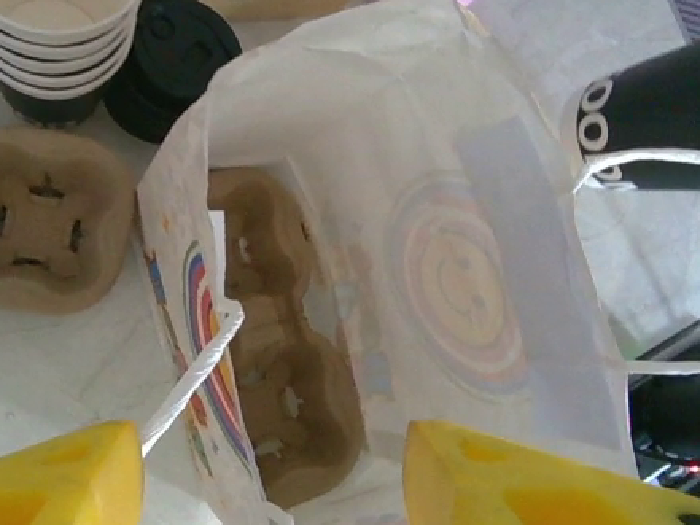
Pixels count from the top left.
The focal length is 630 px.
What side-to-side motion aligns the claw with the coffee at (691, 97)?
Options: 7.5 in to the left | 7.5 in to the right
7.5 in to the right
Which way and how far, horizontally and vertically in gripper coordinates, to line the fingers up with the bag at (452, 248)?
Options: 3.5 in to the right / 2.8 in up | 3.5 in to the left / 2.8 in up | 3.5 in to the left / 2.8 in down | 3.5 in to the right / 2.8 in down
3.5 in to the right / 2.8 in down
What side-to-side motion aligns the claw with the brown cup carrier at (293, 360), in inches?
0.7 in to the right
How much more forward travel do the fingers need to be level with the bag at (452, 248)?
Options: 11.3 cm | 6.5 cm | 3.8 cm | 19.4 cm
19.4 cm
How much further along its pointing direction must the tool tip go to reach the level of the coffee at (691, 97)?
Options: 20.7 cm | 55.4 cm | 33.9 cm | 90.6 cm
20.7 cm
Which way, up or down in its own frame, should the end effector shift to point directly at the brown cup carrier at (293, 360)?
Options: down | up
down
